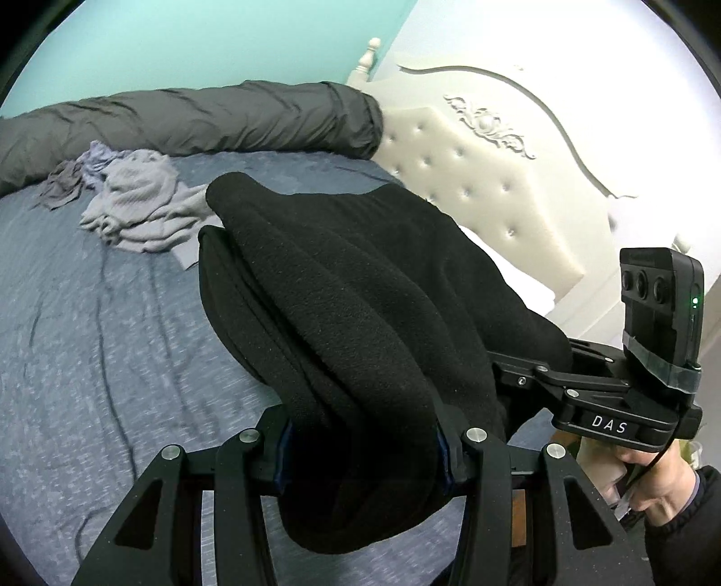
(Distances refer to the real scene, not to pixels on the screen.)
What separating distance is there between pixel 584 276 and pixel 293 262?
2.578 ft

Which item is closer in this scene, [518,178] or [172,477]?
[172,477]

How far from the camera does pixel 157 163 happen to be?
1.542 feet

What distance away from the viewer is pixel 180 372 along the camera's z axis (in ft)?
1.063

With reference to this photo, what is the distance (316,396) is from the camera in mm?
82

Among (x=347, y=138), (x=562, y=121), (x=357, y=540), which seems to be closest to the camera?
(x=357, y=540)

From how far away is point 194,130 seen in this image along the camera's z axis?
60.2 centimetres

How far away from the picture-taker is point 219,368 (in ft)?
1.171

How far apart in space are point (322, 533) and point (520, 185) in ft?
2.770

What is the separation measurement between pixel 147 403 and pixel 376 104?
1.169 meters

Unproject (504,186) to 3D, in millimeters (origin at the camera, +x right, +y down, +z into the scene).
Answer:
(413, -354, 677)

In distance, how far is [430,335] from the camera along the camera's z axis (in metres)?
0.111

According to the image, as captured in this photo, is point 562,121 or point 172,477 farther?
point 562,121

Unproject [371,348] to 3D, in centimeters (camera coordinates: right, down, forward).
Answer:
(0.3, 1.2, 8.1)

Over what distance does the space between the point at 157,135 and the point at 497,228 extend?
41.88 inches

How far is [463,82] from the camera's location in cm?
64.8

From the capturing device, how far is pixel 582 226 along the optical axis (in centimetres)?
53.8
